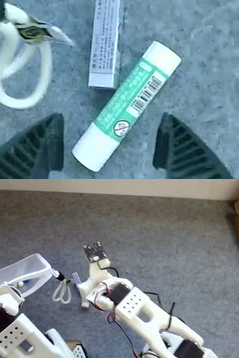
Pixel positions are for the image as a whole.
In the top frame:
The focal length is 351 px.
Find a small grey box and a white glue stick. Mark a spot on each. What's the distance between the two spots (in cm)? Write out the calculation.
Small grey box: pixel (105, 37), depth ≈ 21.2 cm
White glue stick: pixel (126, 105), depth ≈ 20.2 cm
Offset in the image plane ≈ 4.1 cm
Depth offset = 21.2 - 20.2 = 1.0 cm
Straight-line distance = √(offset in the image plane² + depth offset²) = √(4.1² + 1.0²) = 4.2 cm
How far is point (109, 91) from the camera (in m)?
0.222
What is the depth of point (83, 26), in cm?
23.4
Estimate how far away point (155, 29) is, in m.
0.222
